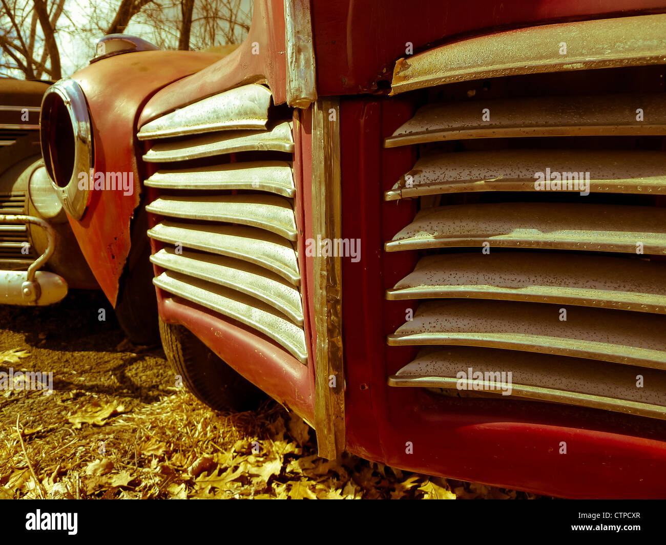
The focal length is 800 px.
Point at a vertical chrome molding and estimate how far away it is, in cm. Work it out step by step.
Position in the image: (328, 281)
Endpoints: (328, 97), (330, 457)
Size in pixels = √((330 - 328)² + (457 - 97)²) = 360 px
Actual size ≈ 41.9 cm
Distance = focal length × actual size / size in pixels = 800 × 41.9 / 360 = 93.1 cm
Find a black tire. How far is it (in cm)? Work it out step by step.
Position in the image: (139, 290)
Endpoints: (139, 213), (139, 343)
Size in pixels = 343 - 213 = 130 px
Actual size ≈ 26.0 cm
Distance = focal length × actual size / size in pixels = 800 × 26.0 / 130 = 160.0 cm
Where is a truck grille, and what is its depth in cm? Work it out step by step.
Position in the image: (230, 212)
Endpoints: (206, 100), (302, 361)
Size in pixels = √((302 - 206)² + (361 - 100)²) = 278 px
Actual size ≈ 38.7 cm
Distance = focal length × actual size / size in pixels = 800 × 38.7 / 278 = 111.4 cm
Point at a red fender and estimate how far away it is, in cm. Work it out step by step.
Position in the image: (120, 147)
Endpoints: (104, 293), (142, 51)
Size in pixels = √((142 - 104)² + (293 - 51)²) = 245 px
Actual size ≈ 42.1 cm
Distance = focal length × actual size / size in pixels = 800 × 42.1 / 245 = 137.5 cm
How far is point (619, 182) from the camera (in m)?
0.82
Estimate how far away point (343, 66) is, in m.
0.89
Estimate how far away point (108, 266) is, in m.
1.41
